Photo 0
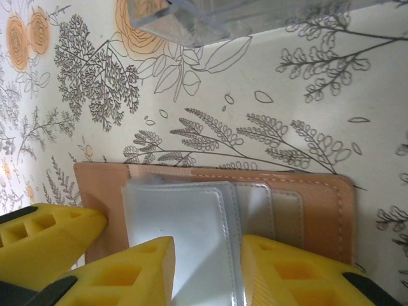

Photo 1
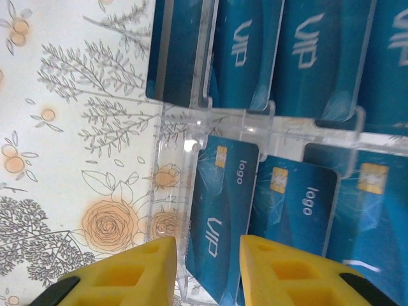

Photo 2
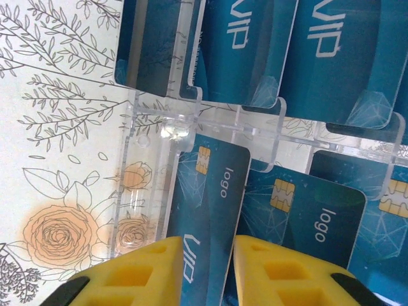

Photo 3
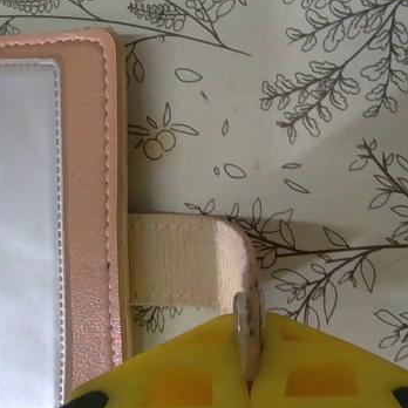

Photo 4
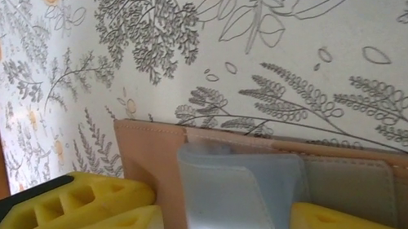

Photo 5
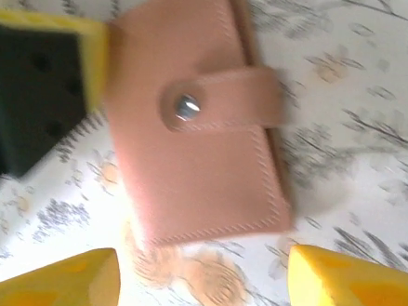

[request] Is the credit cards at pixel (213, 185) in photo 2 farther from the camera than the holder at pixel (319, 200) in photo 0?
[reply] Yes.
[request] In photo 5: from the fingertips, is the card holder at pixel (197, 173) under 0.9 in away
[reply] No.
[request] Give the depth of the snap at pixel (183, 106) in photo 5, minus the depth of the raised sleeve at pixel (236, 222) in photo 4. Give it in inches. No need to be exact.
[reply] 1 in.
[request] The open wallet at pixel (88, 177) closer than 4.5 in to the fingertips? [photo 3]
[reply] Yes.
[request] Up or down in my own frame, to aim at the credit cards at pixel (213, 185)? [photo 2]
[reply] Up.
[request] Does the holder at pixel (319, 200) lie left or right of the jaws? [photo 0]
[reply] Right.
